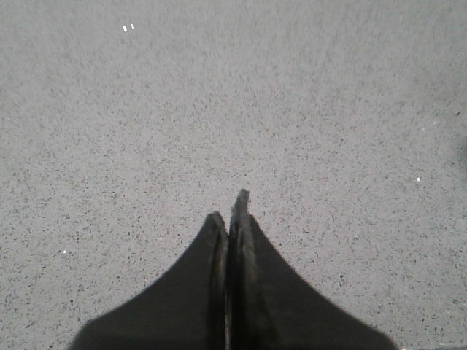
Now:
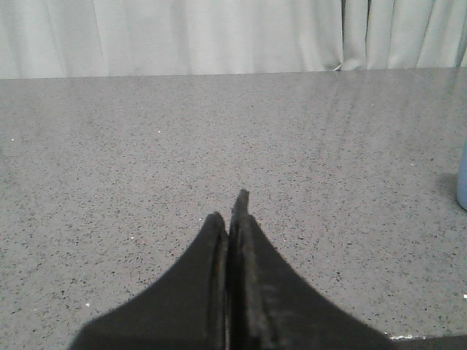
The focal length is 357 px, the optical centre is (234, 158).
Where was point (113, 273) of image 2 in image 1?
[118, 278]
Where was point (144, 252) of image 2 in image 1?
[146, 251]
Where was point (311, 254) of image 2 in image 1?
[315, 253]
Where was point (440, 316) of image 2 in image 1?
[435, 328]
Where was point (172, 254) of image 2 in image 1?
[175, 253]
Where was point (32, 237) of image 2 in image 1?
[31, 232]
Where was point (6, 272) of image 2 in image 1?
[12, 277]
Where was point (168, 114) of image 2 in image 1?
[157, 42]
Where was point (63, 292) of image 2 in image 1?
[72, 301]
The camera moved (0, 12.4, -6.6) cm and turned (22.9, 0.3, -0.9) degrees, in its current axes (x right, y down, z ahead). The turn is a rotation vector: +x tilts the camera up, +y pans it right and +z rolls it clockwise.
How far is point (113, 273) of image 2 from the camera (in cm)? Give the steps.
Same point in image 1: (118, 278)
Lens distortion: small
With the camera's turn undone = (118, 278) rotated by (-22.9, -0.3, 0.9) degrees = (81, 471)
Disparity in y = 471 - 273 = 198 px
Pixels from centre = 471 - 158 = 313 px
Depth = (focal length * move down - pixels from centre * move ahead) / disparity = (357 * 12.4 - 313 * (-6.6)) / 198 = (4426.8 - (-2065.8)) / 198 = 6492.6 / 198 = 32.8 cm
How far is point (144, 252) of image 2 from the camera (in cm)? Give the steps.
Same point in image 1: (146, 251)
Lens distortion: small
With the camera's turn undone = (146, 251) rotated by (-22.9, -0.3, 0.9) degrees = (121, 430)
Disparity in y = 430 - 252 = 178 px
Pixels from centre = 430 - 158 = 272 px
Depth = (focal length * move down - pixels from centre * move ahead) / disparity = (357 * 12.4 - 272 * (-6.6)) / 178 = (4426.8 - (-1795.2)) / 178 = 6222 / 178 = 35.0 cm
